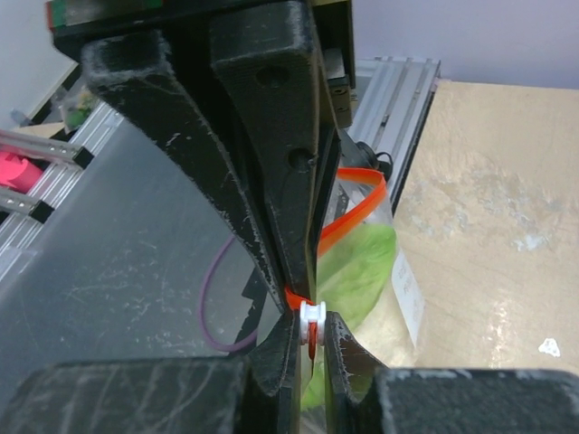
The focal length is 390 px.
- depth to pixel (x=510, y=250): 39.7 cm
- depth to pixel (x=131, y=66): 8.9 cm
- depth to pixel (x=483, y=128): 48.7 cm
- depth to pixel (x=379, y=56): 60.6 cm
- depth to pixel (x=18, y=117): 228.2 cm
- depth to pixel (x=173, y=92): 9.4 cm
